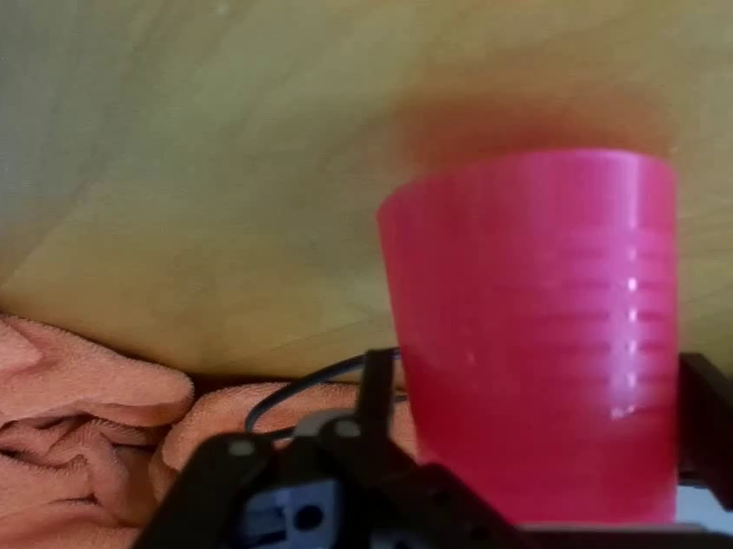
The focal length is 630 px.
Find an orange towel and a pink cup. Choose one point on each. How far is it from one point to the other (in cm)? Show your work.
Orange towel: at (28, 433), depth ~ 39.4 cm
Pink cup: at (540, 337), depth ~ 13.2 cm
Gap across the image ~ 27.4 cm
Depth gap = 39.4 - 13.2 = 26.2 cm
Total distance = sqrt(gap across the image**2 + depth gap**2) = sqrt(27.4**2 + 26.2**2) = 37.9 cm
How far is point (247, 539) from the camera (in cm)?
10.2
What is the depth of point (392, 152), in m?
0.172
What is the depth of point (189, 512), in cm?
9.5
